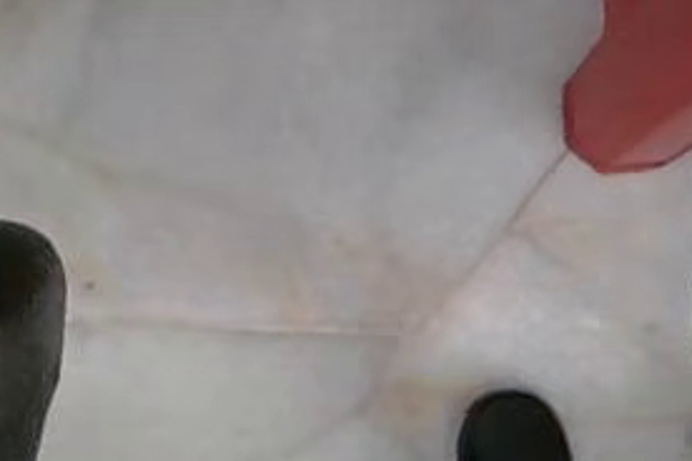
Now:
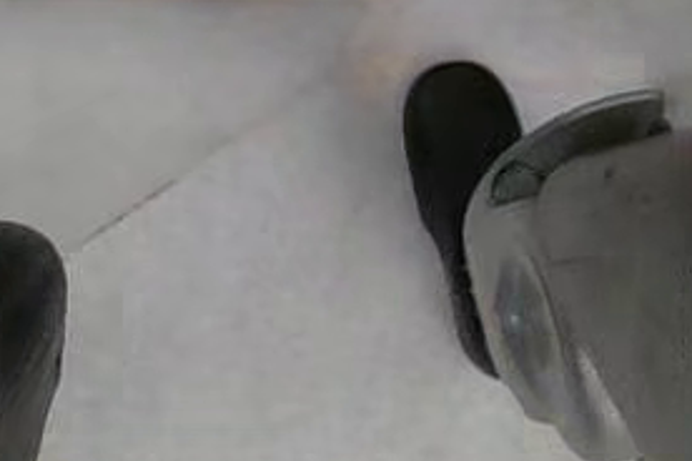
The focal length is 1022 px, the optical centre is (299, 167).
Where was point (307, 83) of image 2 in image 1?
[340, 415]
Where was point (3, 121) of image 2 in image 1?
[49, 446]
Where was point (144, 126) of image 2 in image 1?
[183, 454]
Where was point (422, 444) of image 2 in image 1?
out of view
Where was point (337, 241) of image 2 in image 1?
out of view
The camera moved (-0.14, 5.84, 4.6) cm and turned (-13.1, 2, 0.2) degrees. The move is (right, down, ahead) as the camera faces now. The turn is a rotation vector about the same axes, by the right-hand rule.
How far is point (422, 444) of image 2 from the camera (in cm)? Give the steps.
In image 1: out of view, so can't triangulate
Depth by eye: about 63.9 cm
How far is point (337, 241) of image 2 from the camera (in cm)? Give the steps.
In image 1: out of view, so can't triangulate
Depth by eye: about 63.2 cm
